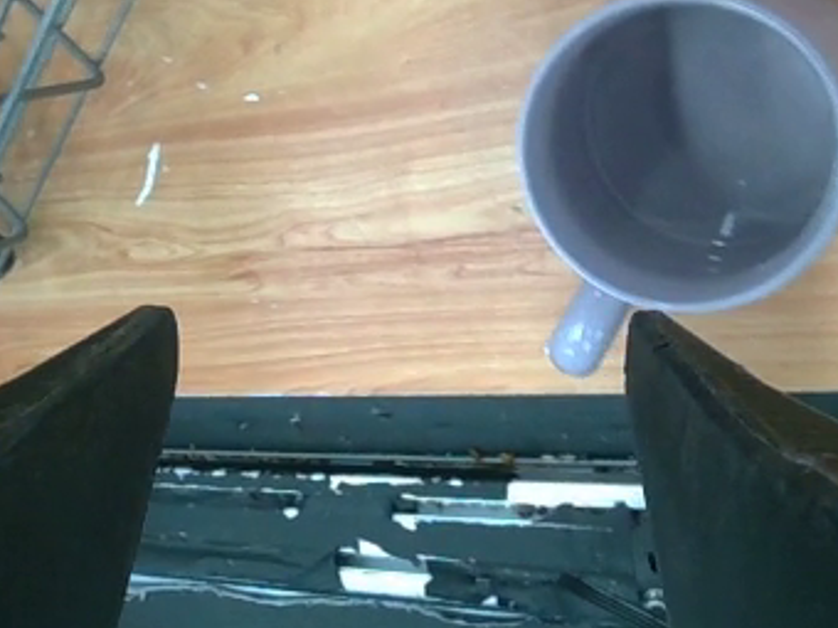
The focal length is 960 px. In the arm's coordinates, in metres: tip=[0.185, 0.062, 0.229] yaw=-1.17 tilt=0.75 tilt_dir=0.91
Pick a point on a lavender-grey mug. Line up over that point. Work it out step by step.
Lavender-grey mug: at (701, 124)
Going straight down, the gripper lands at: (666, 141)
Offset right in the picture ≈ 0.012 m
Offset up in the picture ≈ 0.007 m
Picture right, in the arm's axes = (cos(yaw), sin(yaw)) = (cos(-1.17), sin(-1.17)) = (0.390, -0.921)
Picture up, in the arm's axes = (-sin(yaw), cos(yaw)) = (0.921, 0.390)
Move = offset right × picture right + offset up × picture up = 0.012 × (0.390, -0.921) + 0.007 × (0.921, 0.390) = (0.011, -0.008) m
New position = tip + move = (0.185, 0.062) + (0.011, -0.008) = (0.196, 0.054) m
Length of the move = √(0.011² + (-0.008)²) = 0.014 m
Lined up before the move (within 0.02 m)? 0.014 < 0.02, so yes
